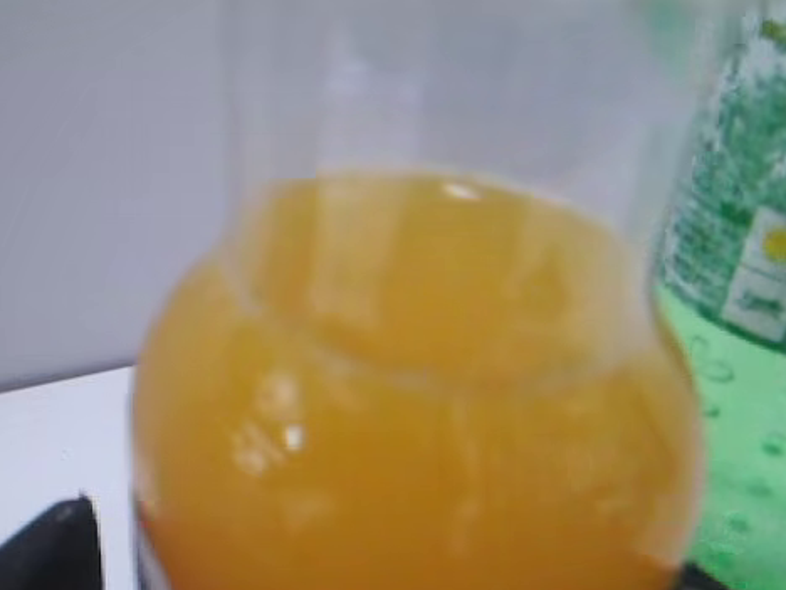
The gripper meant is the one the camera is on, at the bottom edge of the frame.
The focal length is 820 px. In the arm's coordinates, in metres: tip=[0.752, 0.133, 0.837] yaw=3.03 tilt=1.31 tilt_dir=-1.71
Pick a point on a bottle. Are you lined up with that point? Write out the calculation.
Bottle: at (758, 244)
Spot straight below the gripper: below the picture
Error right in the picture ≈ 0.068 m
Error up in the picture ≈ 0.047 m
Picture right, in the arm's axes = (cos(yaw), sin(yaw)) = (cos(3.03), sin(3.03)) = (-0.994, 0.111)
Picture up, in the arm's axes = (-sin(yaw), cos(yaw)) = (-0.111, -0.994)
Move = error right × picture right + error up × picture up = 0.068 × (-0.994, 0.111) + 0.047 × (-0.111, -0.994) = (-0.073, -0.039) m
New position = tip + move = (0.752, 0.133) + (-0.073, -0.039) = (0.679, 0.094) m
Distance to move = √((-0.073)² + (-0.039)²) = 0.083 m
Lined up (within 0.02 m)? 0.083 ≥ 0.02, so no
